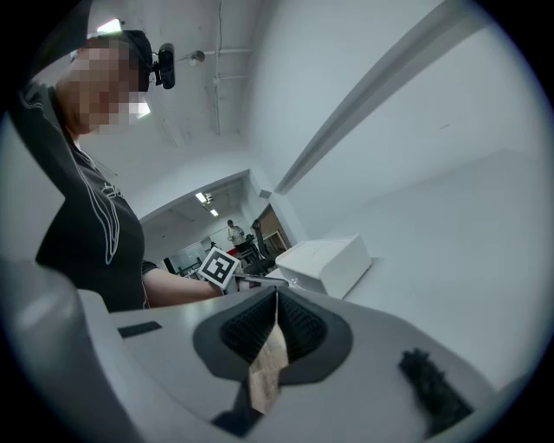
Q1. Depth estimate for the point at (196, 230), please.
[1] 4.53 m
[2] 2.97 m
A1. 1

Q2. Range to the point at (223, 125)?
[1] 3.29 m
[2] 2.02 m
A2. 2

Q3. For this image, determine the depth of the point at (364, 182).
[1] 0.95 m
[2] 3.61 m
[3] 1.85 m
A3. 1

Q4. how far away is the point at (287, 123) from the camera in this shot
[1] 0.72 m
[2] 1.19 m
[3] 1.97 m
[4] 3.26 m
A4. 2

Q5. Estimate depth: the point at (364, 200).
[1] 0.51 m
[2] 0.36 m
[3] 1.02 m
[4] 0.72 m
A5. 3

Q6. Figure out the depth difference between the point at (188, 236) and the closer point at (235, 103)
[1] 2.72 m
[2] 4.11 m
A6. 1

